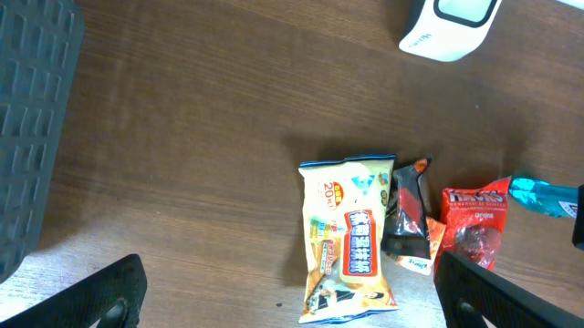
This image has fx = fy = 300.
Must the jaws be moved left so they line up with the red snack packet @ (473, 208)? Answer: nope
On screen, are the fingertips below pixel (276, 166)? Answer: Yep.
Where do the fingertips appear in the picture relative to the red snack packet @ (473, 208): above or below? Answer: In the picture, the fingertips are below the red snack packet @ (473, 208).
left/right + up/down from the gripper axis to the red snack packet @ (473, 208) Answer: Move the gripper 0.245 m to the right and 0.157 m down.
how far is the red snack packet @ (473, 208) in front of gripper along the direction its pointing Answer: Close to 0.264 m.
